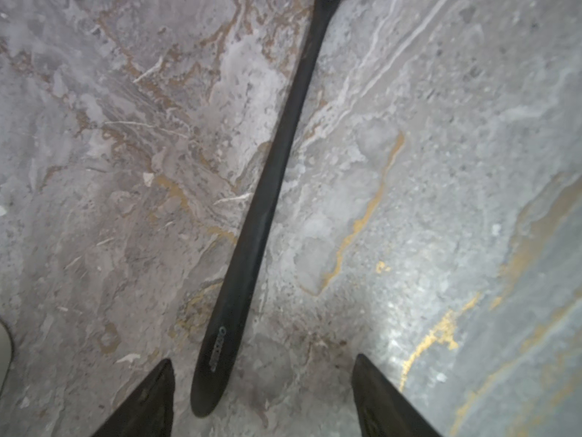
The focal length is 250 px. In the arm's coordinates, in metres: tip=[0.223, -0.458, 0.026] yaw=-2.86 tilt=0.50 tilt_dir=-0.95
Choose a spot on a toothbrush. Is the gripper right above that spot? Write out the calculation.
Toothbrush: at (272, 183)
Where the gripper would land: (267, 353)
Offset right in the picture ≈ 0.003 m
Offset up in the picture ≈ 0.067 m
Picture right, in the arm's axes = (cos(yaw), sin(yaw)) = (cos(-2.86), sin(-2.86)) = (-0.961, -0.278)
Picture up, in the arm's axes = (-sin(yaw), cos(yaw)) = (0.278, -0.961)
Move = offset right × picture right + offset up × picture up = 0.003 × (-0.961, -0.278) + 0.067 × (0.278, -0.961) = (0.016, -0.065) m
Goal = tip + move = (0.223, -0.458) + (0.016, -0.065) = (0.239, -0.523) m
Length of the move = √(0.016² + (-0.065)²) = 0.067 m
Lined up (within 0.02 m)? 0.067 ≥ 0.02, so no
